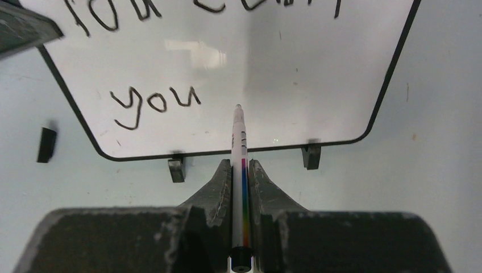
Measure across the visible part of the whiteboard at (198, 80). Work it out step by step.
Real size ≈ 29.2 cm
Edges: (57, 80), (389, 80)
Apparent size = 389 - 57 = 332 px
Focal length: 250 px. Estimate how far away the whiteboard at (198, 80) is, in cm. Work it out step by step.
Distance from the camera = focal length · real size / apparent size = 250 · 29.2 / 332 = 22.0 cm
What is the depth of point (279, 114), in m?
0.243
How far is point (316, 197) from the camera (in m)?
0.282
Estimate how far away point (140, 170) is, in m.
0.285
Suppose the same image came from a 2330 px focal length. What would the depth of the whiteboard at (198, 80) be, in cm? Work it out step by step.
Distance from the camera = focal length · real size / apparent size = 2330 · 29.2 / 332 = 204.9 cm
